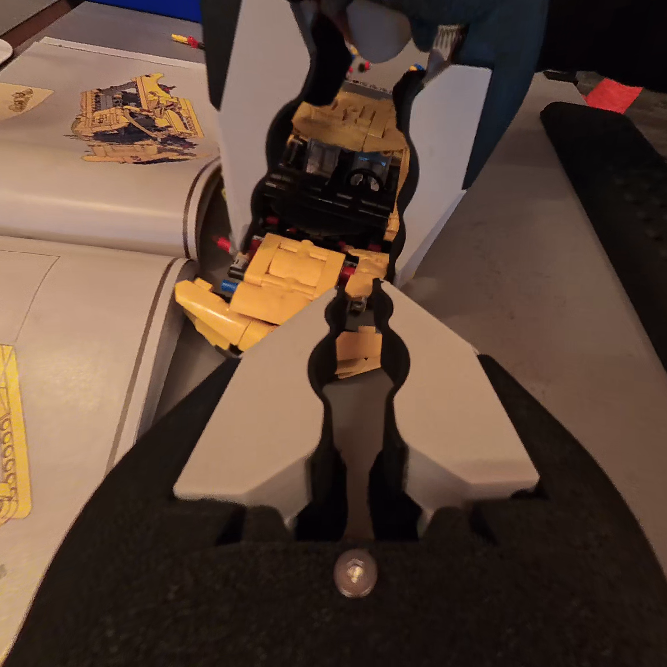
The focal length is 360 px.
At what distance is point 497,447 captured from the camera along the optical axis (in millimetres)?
70

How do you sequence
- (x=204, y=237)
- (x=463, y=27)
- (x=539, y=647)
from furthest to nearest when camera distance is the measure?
1. (x=204, y=237)
2. (x=463, y=27)
3. (x=539, y=647)

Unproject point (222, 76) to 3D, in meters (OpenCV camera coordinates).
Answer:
(-0.037, -0.087, 0.123)

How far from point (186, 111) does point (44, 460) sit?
277 mm

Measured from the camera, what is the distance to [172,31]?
0.381 meters

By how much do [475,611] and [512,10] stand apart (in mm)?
147

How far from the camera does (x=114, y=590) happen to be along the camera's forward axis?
0.056 m

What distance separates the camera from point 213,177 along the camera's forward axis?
22.8cm

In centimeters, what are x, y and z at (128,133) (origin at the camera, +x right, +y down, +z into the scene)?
(-14.3, -14.3, 26.6)

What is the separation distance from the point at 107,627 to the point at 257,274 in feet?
0.437

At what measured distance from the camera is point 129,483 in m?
0.069

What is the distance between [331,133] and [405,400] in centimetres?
16.3

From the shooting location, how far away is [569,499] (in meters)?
0.060

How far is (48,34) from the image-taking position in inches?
13.58

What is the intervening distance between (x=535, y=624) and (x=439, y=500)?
25 mm

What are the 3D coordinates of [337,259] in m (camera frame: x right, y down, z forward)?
(0.003, -0.036, 0.174)

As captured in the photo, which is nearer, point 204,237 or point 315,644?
point 315,644

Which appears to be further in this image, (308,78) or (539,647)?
(308,78)

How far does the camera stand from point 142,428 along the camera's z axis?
0.160m

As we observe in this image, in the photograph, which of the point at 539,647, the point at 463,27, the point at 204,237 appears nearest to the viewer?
the point at 539,647

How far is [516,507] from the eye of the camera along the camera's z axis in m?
0.060

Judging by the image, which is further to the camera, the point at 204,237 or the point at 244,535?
the point at 204,237

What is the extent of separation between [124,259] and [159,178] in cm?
5.3
